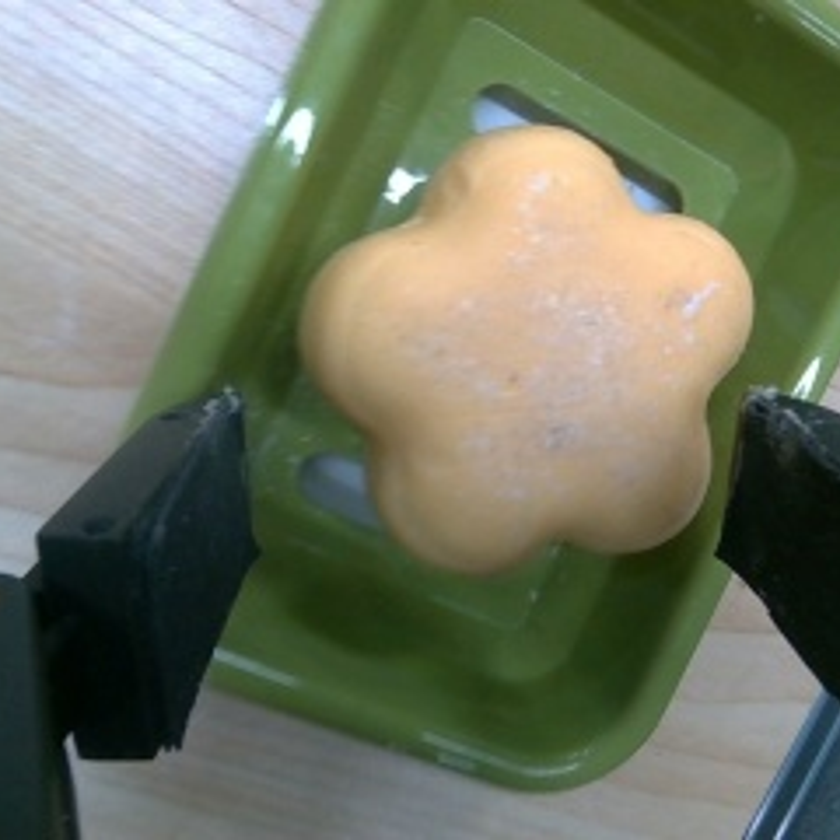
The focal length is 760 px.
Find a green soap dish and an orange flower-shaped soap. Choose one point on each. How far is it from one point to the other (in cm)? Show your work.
Green soap dish: at (827, 106), depth ≈ 12.3 cm
Orange flower-shaped soap: at (530, 344), depth ≈ 10.1 cm
Offset in the image plane ≈ 6.5 cm
Depth offset = 12.3 - 10.1 = 2.2 cm
Distance = √(offset in the image plane² + depth offset²) = √(6.5² + 2.2²) = 6.9 cm
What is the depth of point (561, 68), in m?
0.134
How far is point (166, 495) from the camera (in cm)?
7.1
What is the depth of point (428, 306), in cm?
9.9
